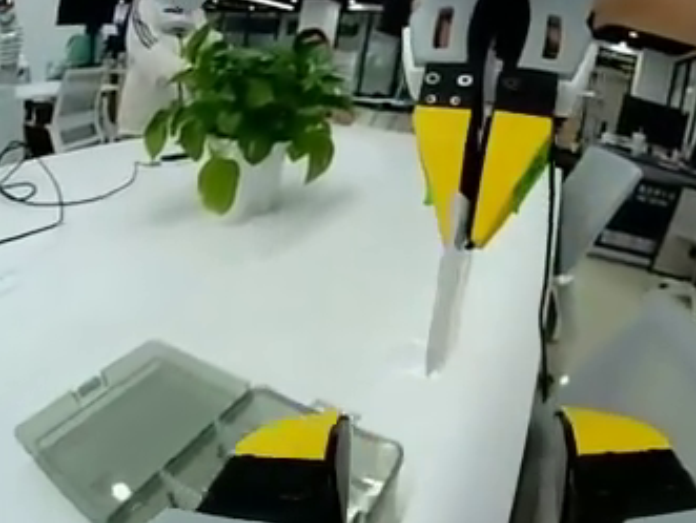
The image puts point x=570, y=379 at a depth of 34.3 cm.
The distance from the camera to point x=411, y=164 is 131.3 cm.
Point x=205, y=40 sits 66.4 cm from the camera.
